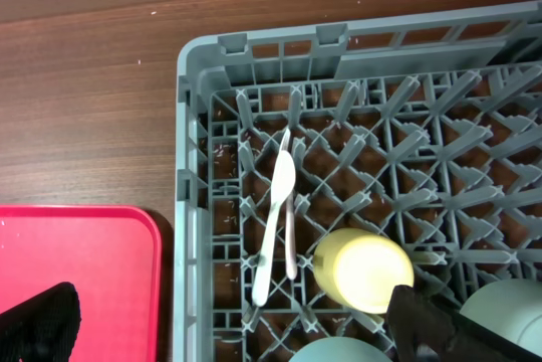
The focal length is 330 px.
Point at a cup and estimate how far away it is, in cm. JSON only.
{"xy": [362, 265], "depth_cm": 24.0}
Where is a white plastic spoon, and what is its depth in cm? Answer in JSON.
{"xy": [282, 185], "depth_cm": 32.5}
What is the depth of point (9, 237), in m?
0.412
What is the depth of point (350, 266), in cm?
24.2
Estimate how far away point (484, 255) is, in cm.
30.5
